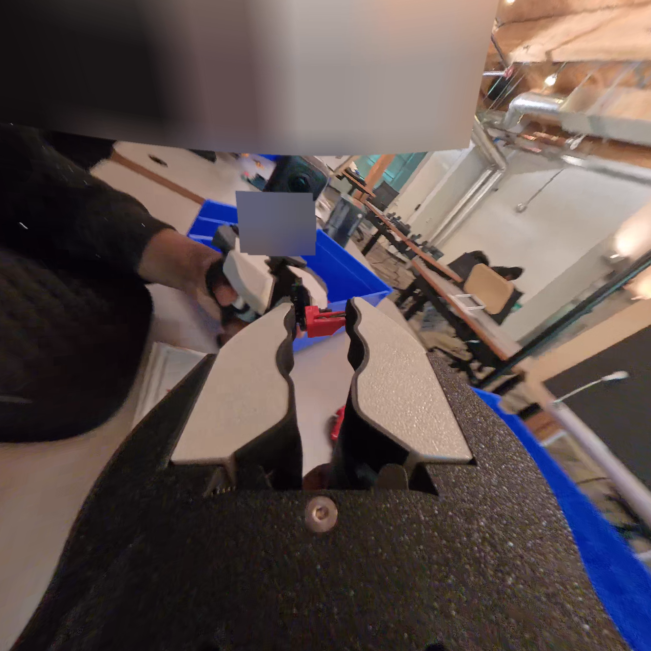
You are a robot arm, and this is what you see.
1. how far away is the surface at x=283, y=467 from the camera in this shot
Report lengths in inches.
About 9.4 inches.
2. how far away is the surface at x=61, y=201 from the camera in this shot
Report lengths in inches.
About 9.2 inches.
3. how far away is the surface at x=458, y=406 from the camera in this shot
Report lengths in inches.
About 2.9 inches.
